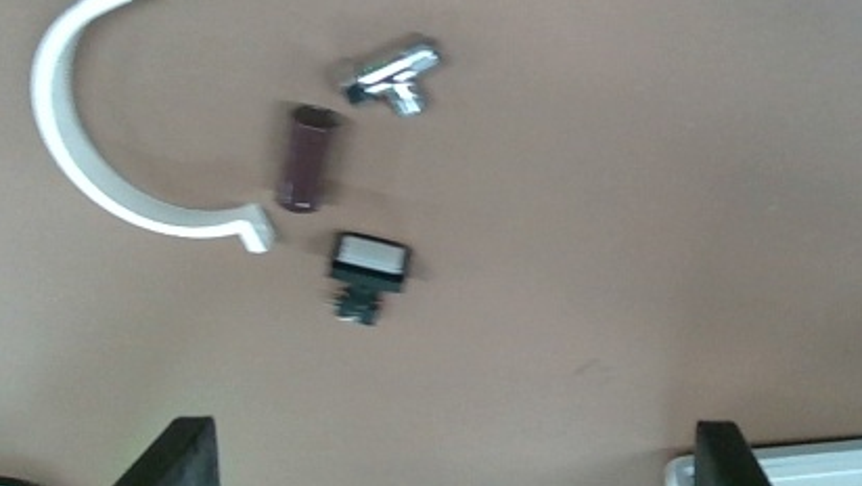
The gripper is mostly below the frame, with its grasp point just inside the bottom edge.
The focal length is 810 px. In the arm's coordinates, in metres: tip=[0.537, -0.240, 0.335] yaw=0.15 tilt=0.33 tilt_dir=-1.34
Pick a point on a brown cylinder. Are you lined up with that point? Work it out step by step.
Brown cylinder: at (308, 158)
Where the gripper would land: (470, 29)
Error right in the image ≈ -0.100 m
Error up in the image ≈ -0.070 m
Image right, in the arm's axes = (cos(yaw), sin(yaw)) = (cos(0.15), sin(0.15)) = (0.989, 0.149)
Image up, in the arm's axes = (-sin(yaw), cos(yaw)) = (-0.149, 0.989)
Move = error right · image right + error up · image up = -0.100 · (0.989, 0.149) + (-0.070) · (-0.149, 0.989) = (-0.088, -0.084) m
Target = tip + move = (0.537, -0.240) + (-0.088, -0.084) = (0.449, -0.324) m
Distance to move = √((-0.088)² + (-0.084)²) = 0.122 m
Lined up (within 0.02 m)? 0.122 ≥ 0.02, so no
